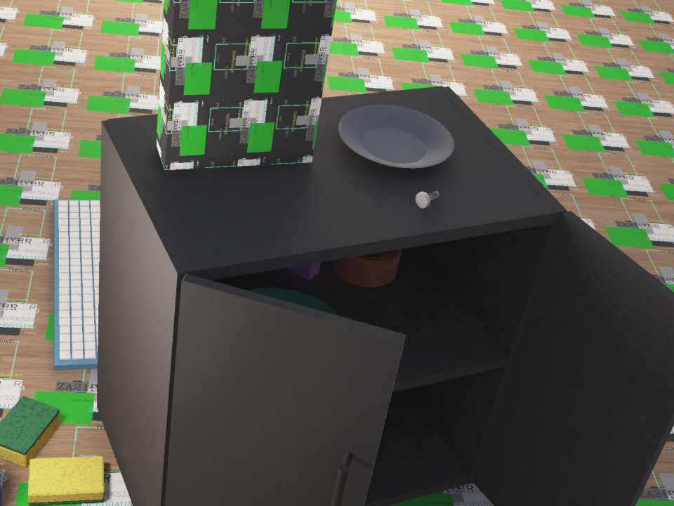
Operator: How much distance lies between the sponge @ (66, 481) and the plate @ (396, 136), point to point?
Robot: About 0.65 meters
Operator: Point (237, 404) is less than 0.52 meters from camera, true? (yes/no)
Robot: No
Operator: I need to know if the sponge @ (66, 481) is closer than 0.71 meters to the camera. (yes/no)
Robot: No
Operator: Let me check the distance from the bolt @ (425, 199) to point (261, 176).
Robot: About 0.20 meters
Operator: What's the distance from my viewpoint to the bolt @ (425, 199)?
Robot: About 1.28 meters
